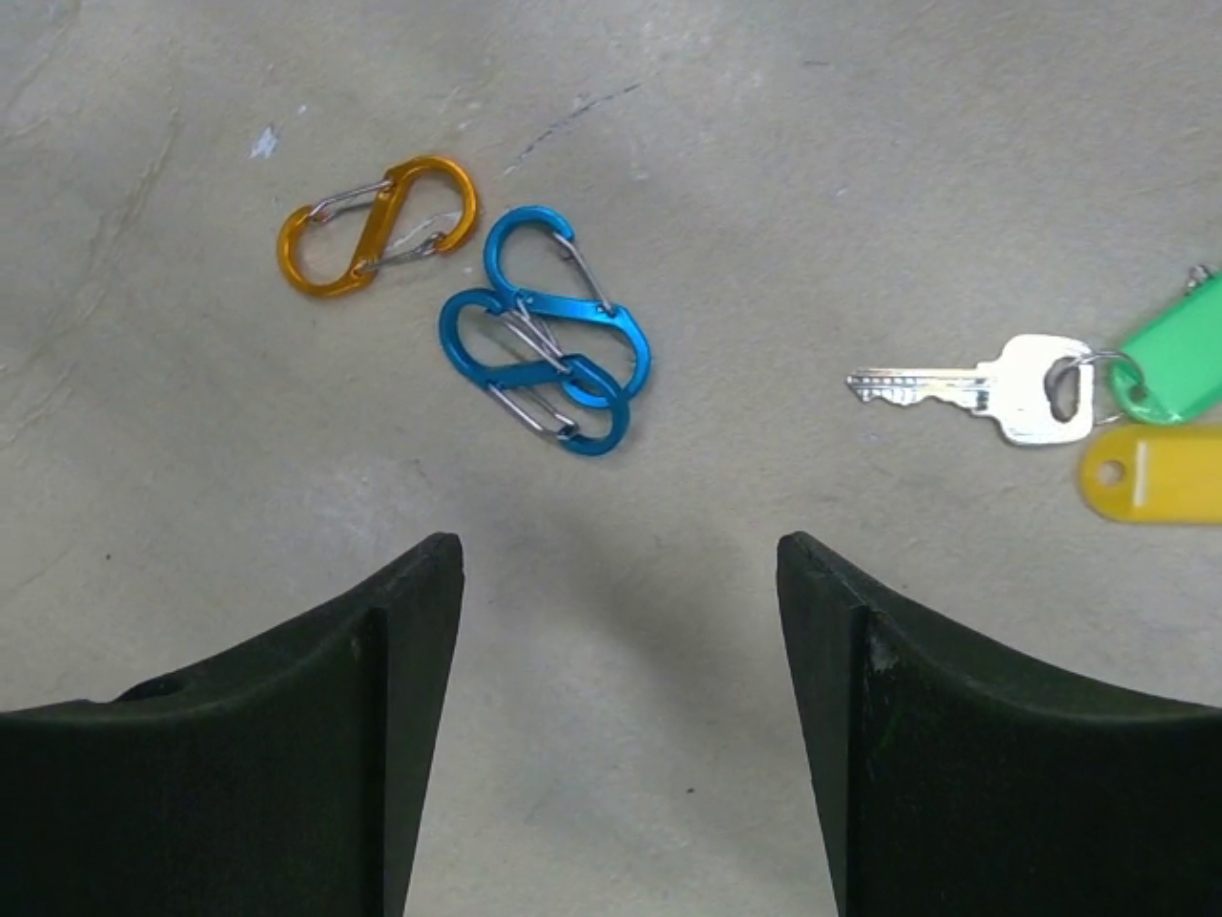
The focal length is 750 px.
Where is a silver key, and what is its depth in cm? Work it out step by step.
Location: (1003, 390)
Edge pixels: (854, 389), (1093, 389)
Size in the image = 1093 - 854 = 239 px
Real size ~ 5.2 cm
Distance = focal length * real size / size in the image = 750 * 5.2 / 239 = 16.3 cm
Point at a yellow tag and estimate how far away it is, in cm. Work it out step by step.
Location: (1142, 472)
Edge pixels: (1151, 426), (1151, 522)
Size in the image = 522 - 426 = 96 px
Real size ~ 2.1 cm
Distance = focal length * real size / size in the image = 750 * 2.1 / 96 = 16.4 cm
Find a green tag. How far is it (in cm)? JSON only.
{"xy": [1177, 348], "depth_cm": 15.9}
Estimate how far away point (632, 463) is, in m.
0.180
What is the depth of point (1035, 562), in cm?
17.2
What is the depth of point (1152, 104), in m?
0.160
